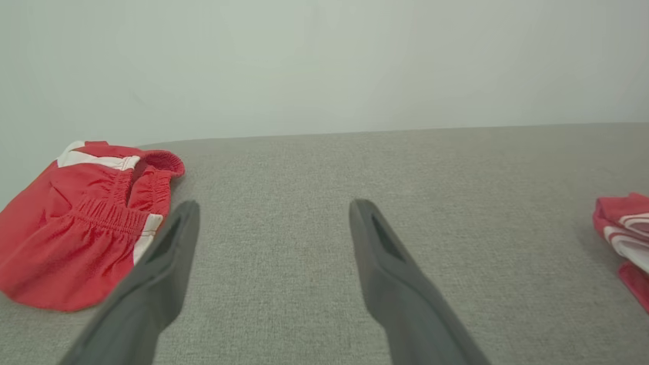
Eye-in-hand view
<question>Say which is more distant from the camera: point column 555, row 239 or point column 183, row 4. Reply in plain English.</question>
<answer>Of point column 555, row 239 and point column 183, row 4, the one farther from the camera is point column 183, row 4.</answer>
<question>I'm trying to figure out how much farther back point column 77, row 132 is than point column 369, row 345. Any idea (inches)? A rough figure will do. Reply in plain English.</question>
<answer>Relative to the camera, point column 77, row 132 is deeper than point column 369, row 345 by 17 inches.</answer>
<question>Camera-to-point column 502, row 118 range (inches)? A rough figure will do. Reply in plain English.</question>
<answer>The distance from the camera to point column 502, row 118 comes out to 28 inches.</answer>
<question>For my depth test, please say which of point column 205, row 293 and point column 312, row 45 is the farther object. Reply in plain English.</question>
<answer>When point column 205, row 293 and point column 312, row 45 are compared by camera distance, the farther is point column 312, row 45.</answer>
